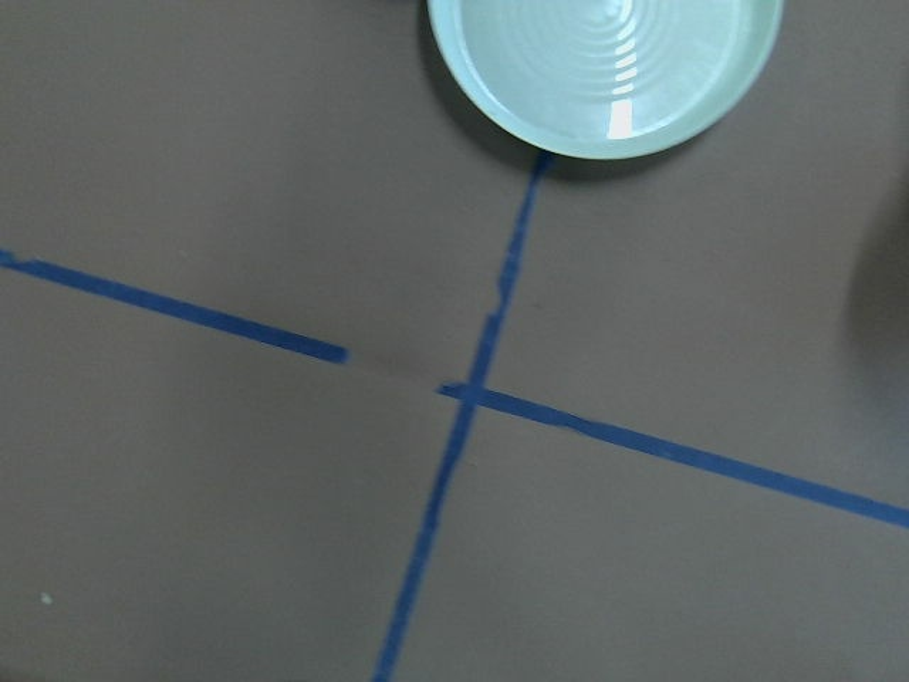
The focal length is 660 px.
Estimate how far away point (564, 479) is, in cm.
36.0
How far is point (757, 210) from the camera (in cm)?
36.2
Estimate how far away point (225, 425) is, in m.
0.363
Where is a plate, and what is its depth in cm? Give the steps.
Pixel: (591, 78)
Edges: (456, 79), (754, 79)
Apparent span = 754 - 456 = 298 px
Actual span ≈ 16.2 cm
Distance = focal length · actual span / apparent span = 660 · 16.2 / 298 = 35.9 cm
